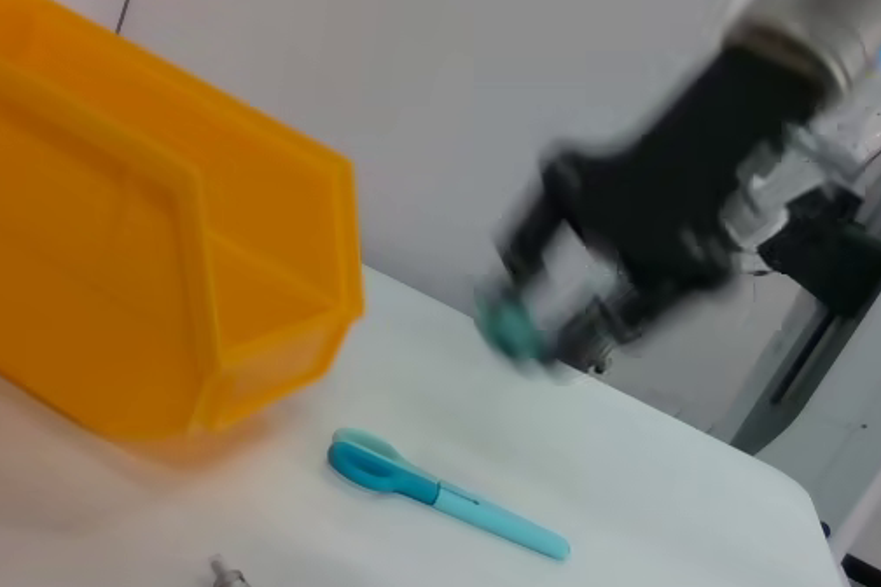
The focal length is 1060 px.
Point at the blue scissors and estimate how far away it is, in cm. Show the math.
Pixel: (359, 456)
Opposite edges: (332, 442), (538, 553)
Span in pixels = sqrt((538 - 332)^2 + (553 - 442)^2) = 234 px
True span: about 10.8 cm
Depth = focal length * true span / span in pixels = 1060 * 10.8 / 234 = 48.9 cm
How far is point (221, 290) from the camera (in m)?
0.51
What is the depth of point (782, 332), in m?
2.01
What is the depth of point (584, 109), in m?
0.76
